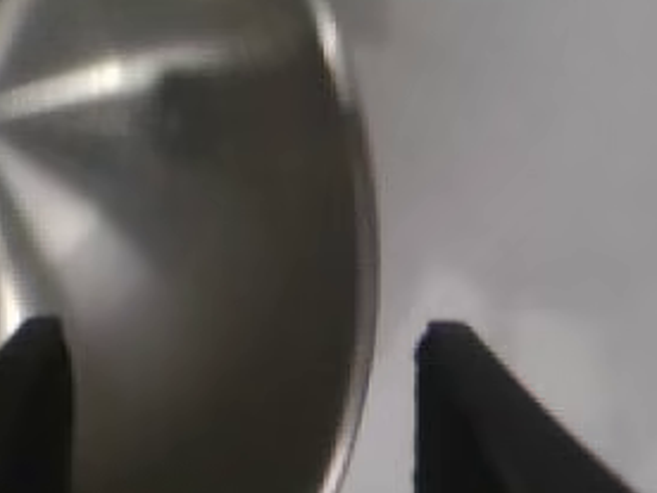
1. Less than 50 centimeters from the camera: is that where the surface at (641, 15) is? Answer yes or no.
yes
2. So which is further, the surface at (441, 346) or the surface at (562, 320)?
the surface at (562, 320)
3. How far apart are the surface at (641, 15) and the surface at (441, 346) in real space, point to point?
17.0 centimeters
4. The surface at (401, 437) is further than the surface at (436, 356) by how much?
18.6 centimeters
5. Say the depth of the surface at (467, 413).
10.4 centimeters
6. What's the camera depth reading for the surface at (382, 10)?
27.9 centimeters
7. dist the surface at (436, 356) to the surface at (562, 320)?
17.5 centimeters
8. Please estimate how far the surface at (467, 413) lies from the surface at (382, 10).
18.8 centimeters
